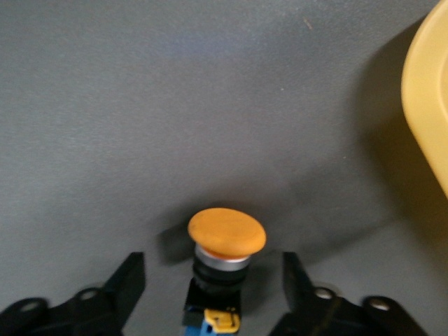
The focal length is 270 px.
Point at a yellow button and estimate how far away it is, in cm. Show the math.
Location: (227, 234)
Edges: (189, 224), (265, 243)
Size in the image = sqrt((265 - 189)^2 + (243 - 224)^2) = 78 px
Physical size ≈ 4.0 cm
Distance = focal length * physical size / size in the image = 270 * 4.0 / 78 = 13.8 cm
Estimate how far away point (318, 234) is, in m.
0.159
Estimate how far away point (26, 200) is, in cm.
15.5
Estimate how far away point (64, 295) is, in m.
0.172
